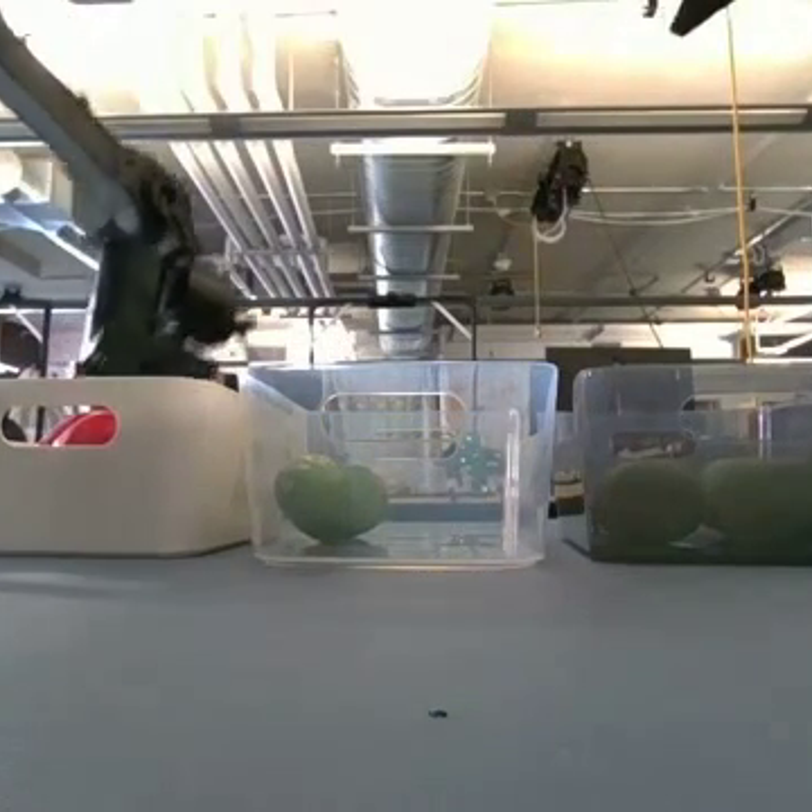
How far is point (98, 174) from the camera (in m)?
0.62
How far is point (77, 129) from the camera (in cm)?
60.9
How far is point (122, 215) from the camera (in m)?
0.65
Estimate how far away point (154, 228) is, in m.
0.65
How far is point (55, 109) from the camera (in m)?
0.59
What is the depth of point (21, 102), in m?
0.58
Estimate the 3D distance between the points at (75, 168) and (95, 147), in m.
0.03
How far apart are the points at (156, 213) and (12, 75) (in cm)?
14.6
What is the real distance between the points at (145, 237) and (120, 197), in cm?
4.5
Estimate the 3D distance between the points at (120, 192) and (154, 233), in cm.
4.5
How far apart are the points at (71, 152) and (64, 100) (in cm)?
4.0
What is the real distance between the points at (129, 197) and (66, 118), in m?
0.08
